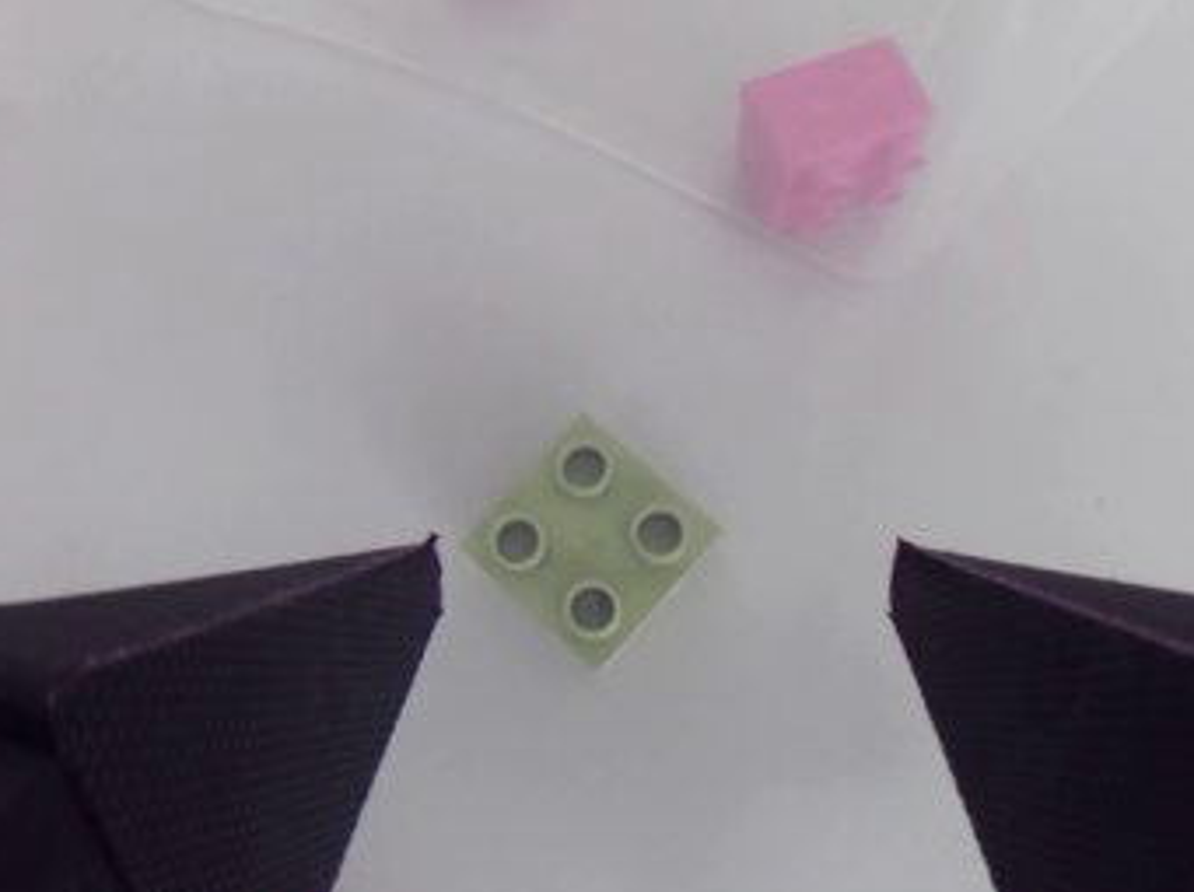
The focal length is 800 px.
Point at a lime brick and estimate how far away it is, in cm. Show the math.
Location: (597, 540)
Edges: (518, 475), (661, 604)
Size in pixels = √((661 − 518)² + (604 − 475)²) = 193 px
Physical size ≈ 3.1 cm
Depth = focal length × physical size ÷ size in pixels = 800 × 3.1 ÷ 193 = 12.8 cm
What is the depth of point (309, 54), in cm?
18.2
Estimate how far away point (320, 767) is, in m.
0.070
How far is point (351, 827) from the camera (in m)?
0.075
